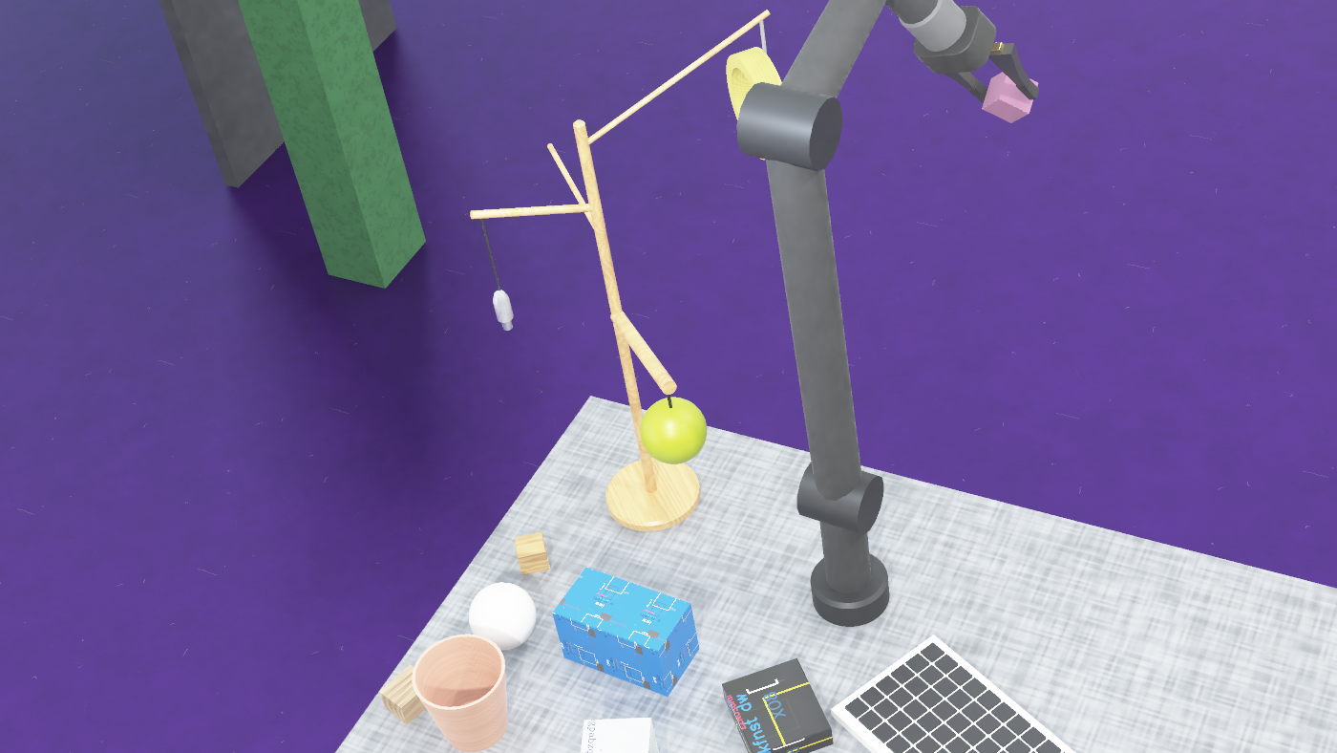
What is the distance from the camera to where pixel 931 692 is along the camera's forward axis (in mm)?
1774

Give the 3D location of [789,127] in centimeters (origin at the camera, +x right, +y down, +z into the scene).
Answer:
(9.2, -18.9, 145.2)

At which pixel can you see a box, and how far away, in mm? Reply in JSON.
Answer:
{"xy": [777, 711], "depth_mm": 1771}

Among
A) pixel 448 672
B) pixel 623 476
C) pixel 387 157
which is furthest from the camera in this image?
pixel 387 157

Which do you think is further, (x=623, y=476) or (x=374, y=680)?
(x=374, y=680)

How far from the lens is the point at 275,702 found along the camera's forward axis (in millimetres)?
2847

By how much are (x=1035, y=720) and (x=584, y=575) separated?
1.478 ft

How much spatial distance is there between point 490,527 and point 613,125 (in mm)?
1440

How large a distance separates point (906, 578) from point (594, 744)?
0.38 meters

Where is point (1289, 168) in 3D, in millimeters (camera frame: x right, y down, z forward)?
(1119, -374, 3440)

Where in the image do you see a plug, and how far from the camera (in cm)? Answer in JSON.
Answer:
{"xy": [503, 309], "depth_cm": 177.9}

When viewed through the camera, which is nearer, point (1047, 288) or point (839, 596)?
point (839, 596)

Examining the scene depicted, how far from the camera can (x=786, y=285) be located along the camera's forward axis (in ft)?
5.21

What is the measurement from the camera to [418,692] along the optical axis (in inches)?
69.62

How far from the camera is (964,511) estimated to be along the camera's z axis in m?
1.96

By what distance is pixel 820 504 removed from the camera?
176.8 cm

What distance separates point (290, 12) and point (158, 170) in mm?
904

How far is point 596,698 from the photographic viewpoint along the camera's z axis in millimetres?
1843

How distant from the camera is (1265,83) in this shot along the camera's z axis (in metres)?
3.63
